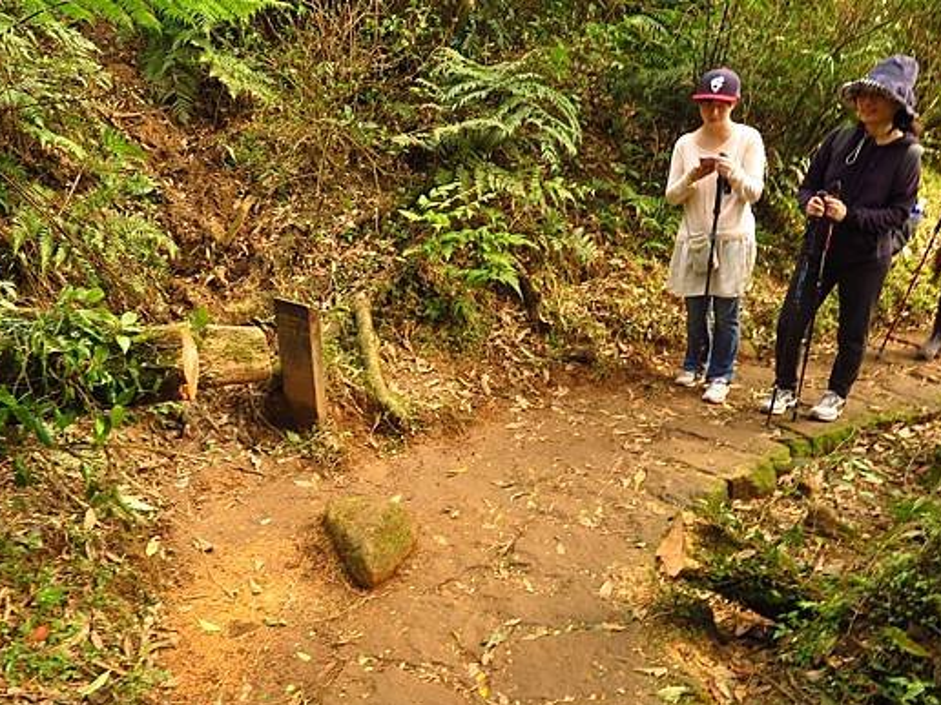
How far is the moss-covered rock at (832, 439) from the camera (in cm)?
488.7
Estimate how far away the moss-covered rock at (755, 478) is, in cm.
441.0
